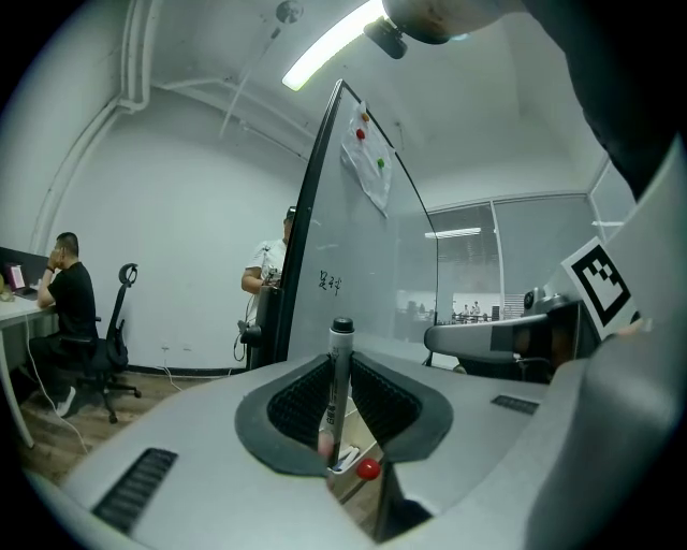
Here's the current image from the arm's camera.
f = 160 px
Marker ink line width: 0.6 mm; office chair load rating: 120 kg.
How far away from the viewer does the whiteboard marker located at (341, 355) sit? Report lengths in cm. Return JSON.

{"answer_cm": 10.1}

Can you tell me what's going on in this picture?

A gripper holds a marker upright in front of a whiteboard in an office, with one person sitting at a desk and another standing partly behind the board.

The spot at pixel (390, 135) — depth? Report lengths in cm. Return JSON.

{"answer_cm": 203.1}

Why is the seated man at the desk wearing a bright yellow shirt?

The seated man's shirt is actually black, not yellow.

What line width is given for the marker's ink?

The marker's ink line width is given as 0.6 mm.

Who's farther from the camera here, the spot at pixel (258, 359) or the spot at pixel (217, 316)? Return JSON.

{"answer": "spot at pixel (217, 316)"}

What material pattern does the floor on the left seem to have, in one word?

Wood

